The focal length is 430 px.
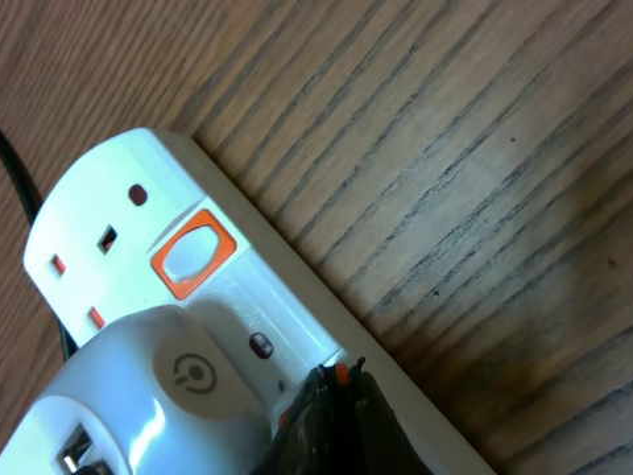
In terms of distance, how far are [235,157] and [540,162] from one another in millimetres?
87

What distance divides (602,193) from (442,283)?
4.2cm

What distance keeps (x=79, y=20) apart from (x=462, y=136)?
0.148 meters

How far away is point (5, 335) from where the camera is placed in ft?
0.648

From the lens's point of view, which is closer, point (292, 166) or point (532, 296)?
point (532, 296)

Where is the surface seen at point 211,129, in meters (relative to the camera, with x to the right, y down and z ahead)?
(-0.033, -0.034, 0.138)

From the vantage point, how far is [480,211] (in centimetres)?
10.4

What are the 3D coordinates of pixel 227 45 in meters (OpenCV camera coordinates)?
(-0.027, -0.059, 0.134)

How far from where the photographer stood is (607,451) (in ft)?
0.309

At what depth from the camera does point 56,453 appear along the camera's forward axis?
88 millimetres

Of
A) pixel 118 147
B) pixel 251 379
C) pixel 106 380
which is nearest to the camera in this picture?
pixel 106 380

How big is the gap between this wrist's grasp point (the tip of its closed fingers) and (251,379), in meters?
0.025

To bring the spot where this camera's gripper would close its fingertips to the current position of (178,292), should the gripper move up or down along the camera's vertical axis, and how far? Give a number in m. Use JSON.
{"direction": "up", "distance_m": 0.020}

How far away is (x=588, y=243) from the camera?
3.68 inches

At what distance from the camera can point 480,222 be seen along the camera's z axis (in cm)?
10.4

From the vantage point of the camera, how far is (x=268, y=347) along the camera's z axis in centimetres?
10.6

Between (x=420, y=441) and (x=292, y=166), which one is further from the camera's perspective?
(x=292, y=166)

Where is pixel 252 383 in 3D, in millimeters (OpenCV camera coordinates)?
(-15, 35, 105)

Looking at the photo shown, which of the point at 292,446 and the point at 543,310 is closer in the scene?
the point at 292,446

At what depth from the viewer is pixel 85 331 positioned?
0.134m

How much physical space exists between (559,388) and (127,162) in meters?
0.128

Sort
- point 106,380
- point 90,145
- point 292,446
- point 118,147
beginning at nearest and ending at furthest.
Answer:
point 292,446, point 106,380, point 118,147, point 90,145

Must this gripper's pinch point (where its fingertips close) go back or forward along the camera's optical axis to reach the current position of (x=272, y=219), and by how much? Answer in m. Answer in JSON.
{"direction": "forward", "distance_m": 0.035}

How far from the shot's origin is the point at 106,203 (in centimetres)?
12.5

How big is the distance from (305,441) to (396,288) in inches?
2.32

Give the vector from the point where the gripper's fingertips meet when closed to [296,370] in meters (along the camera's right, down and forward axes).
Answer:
(-0.012, -0.002, 0.009)
